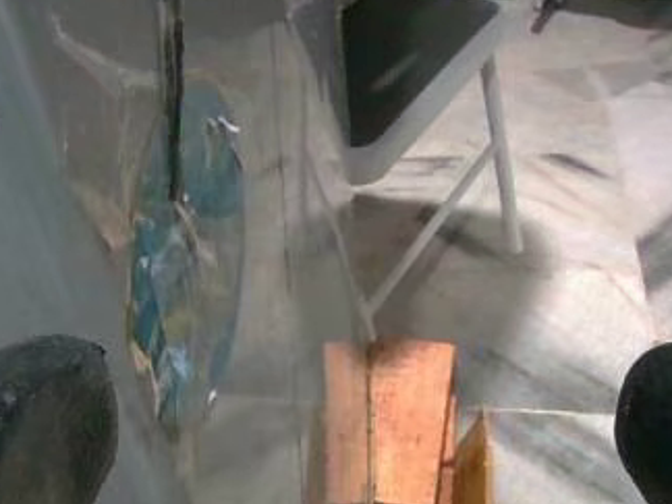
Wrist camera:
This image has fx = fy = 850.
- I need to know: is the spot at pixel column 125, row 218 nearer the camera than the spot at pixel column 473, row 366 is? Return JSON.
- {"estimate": true}
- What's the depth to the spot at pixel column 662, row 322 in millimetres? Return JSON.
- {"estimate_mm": 1119}
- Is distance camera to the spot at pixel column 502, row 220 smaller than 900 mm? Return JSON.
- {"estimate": false}
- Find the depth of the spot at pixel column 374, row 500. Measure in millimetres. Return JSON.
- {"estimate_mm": 720}
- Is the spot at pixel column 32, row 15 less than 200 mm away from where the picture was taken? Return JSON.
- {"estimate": true}
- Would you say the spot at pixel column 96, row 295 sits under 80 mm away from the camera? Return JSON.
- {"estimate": false}
